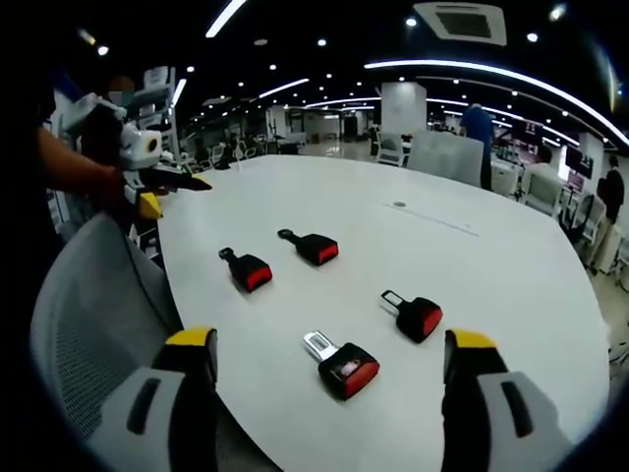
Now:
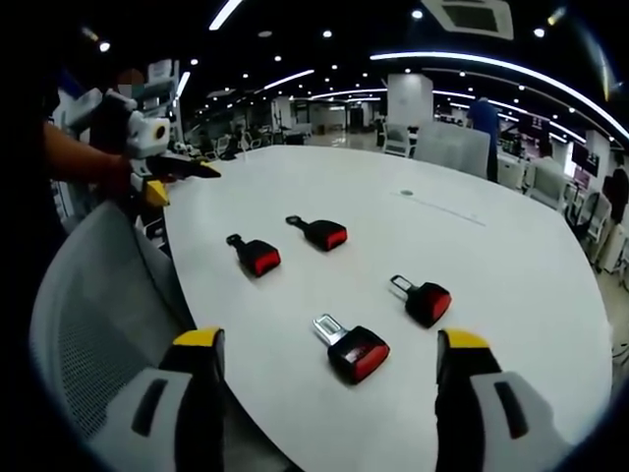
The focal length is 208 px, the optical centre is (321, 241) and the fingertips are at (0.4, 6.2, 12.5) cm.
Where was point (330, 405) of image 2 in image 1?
[321, 419]
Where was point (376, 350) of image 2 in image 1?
[366, 367]
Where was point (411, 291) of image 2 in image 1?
[402, 307]
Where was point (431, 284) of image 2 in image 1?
[422, 299]
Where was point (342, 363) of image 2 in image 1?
[333, 379]
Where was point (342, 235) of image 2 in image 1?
[333, 250]
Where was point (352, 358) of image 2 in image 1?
[343, 374]
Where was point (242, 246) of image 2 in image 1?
[234, 260]
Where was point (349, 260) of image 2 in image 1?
[340, 274]
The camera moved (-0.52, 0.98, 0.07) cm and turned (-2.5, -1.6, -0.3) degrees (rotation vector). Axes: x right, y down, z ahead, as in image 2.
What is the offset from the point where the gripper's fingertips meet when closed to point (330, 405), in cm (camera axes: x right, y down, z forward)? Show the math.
In image 1: (321, 419)
Lens distortion: too large to triangulate
Depth by eye ≈ 14.8 cm
Right of the camera ≈ 0.8 cm
Down from the camera ≈ 15.2 cm
From the fingertips = (right, down, depth) - fingertips = (0.8, 15.2, 14.8) - (0.4, 6.2, 12.5) = (0.4, 9.0, 2.3) cm
Between the fingers? no
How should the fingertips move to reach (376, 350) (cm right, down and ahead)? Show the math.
In image 1: (366, 367)
Lens distortion: too large to triangulate
Depth by eye ≈ 17.1 cm
Right of the camera ≈ 5.2 cm
Down from the camera ≈ 10.3 cm
From the fingertips = (right, down, depth) - fingertips = (5.2, 10.3, 17.1) - (0.4, 6.2, 12.5) = (4.8, 4.1, 4.6) cm
Between the fingers? no
